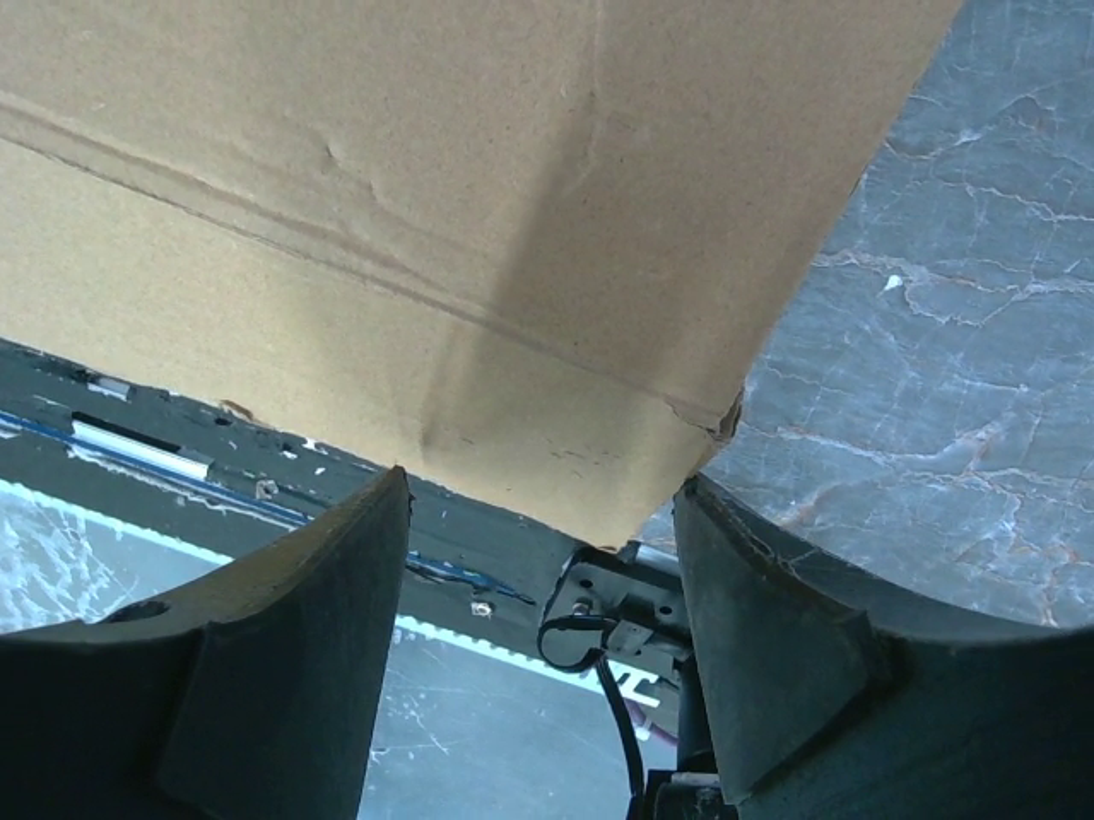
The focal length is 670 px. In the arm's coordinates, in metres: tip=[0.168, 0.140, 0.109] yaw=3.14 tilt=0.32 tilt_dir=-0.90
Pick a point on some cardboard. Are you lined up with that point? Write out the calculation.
Cardboard: pixel (476, 243)
Spot straight below the gripper: (540, 482)
Gap right in the picture ≈ -0.008 m
Gap up in the picture ≈ 0.060 m
Picture right, in the arm's axes = (cos(yaw), sin(yaw)) = (cos(3.14), sin(3.14)) = (-1.000, 0.002)
Picture up, in the arm's axes = (-sin(yaw), cos(yaw)) = (-0.002, -1.000)
Move = gap right × picture right + gap up × picture up = -0.008 × (-1.000, 0.002) + 0.060 × (-0.002, -1.000) = (0.008, -0.060) m
Goal = tip + move = (0.168, 0.140) + (0.008, -0.060) = (0.176, 0.080) m
Distance to move = √(0.008² + (-0.060)²) = 0.061 m
Lined up (within 0.02 m)? 0.061 ≥ 0.02, so no
